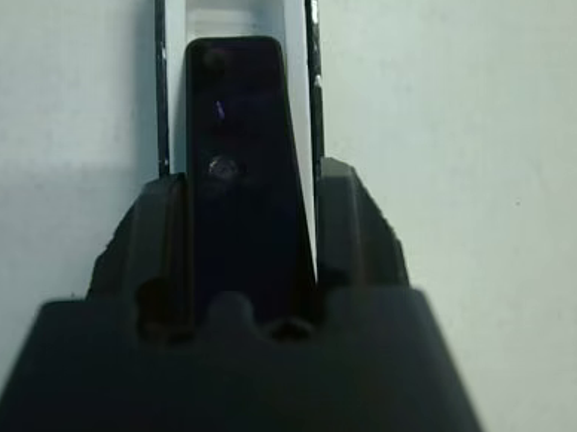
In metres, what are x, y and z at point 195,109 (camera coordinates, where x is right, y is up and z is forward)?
(-0.023, 0.027, 0.109)

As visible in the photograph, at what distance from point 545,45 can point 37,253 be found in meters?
0.207

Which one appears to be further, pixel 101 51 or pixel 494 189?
pixel 494 189

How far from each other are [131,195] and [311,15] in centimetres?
7.9

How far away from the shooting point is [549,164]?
18.8cm

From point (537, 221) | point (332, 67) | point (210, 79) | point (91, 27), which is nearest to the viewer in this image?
point (210, 79)

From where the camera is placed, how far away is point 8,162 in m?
0.125

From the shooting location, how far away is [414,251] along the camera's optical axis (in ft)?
0.551

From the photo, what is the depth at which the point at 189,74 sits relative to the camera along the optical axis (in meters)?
0.112

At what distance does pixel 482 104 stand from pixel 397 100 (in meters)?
0.036

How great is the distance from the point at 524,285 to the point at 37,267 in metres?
0.175

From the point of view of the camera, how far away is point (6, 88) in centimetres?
12.5

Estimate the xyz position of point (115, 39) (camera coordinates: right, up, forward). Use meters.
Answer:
(-0.056, 0.057, 0.135)

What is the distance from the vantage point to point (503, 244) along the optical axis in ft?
0.590

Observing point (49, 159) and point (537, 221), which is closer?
point (49, 159)

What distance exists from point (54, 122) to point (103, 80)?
0.020 metres

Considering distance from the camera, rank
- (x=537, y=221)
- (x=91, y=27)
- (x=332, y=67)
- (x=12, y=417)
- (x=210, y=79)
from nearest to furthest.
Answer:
(x=12, y=417)
(x=210, y=79)
(x=91, y=27)
(x=332, y=67)
(x=537, y=221)

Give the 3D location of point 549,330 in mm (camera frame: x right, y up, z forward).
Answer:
(101, -44, 185)

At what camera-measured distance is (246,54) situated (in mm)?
115

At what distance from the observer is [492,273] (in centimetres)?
17.8

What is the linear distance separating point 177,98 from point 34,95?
4.8 centimetres

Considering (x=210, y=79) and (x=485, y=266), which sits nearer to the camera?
(x=210, y=79)

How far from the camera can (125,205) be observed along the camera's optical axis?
135mm
